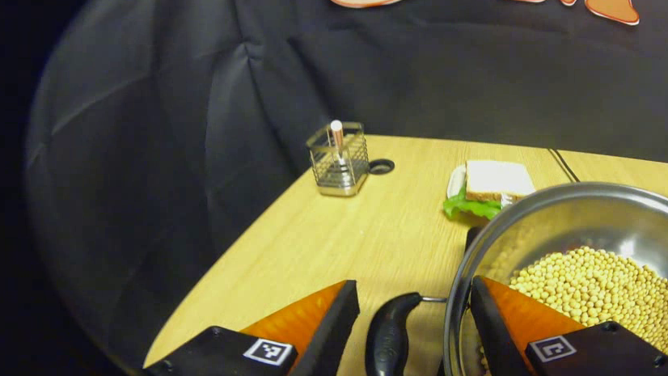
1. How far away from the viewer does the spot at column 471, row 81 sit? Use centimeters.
43.1 centimeters
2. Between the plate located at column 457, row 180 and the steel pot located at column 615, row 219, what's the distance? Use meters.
0.253 meters
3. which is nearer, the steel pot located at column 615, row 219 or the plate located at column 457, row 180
The steel pot
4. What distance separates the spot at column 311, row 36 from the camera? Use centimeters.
53.2 centimeters
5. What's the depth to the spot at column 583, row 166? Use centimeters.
32.4 centimeters
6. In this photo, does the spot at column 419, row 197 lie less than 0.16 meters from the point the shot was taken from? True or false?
False
